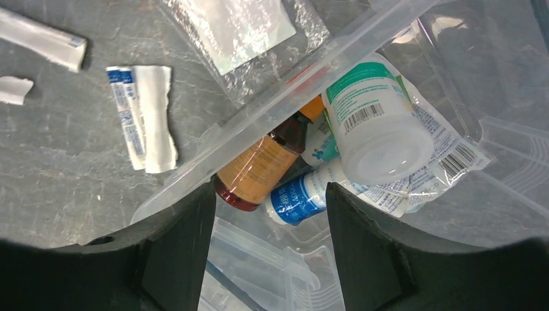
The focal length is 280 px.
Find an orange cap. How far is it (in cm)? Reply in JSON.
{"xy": [313, 109], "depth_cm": 19.0}
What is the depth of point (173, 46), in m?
0.207
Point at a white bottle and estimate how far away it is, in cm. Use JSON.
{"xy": [384, 139], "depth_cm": 13.3}
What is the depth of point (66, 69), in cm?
20.9
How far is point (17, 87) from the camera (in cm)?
20.8
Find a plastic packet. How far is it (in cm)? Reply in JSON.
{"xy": [252, 38], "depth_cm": 20.6}
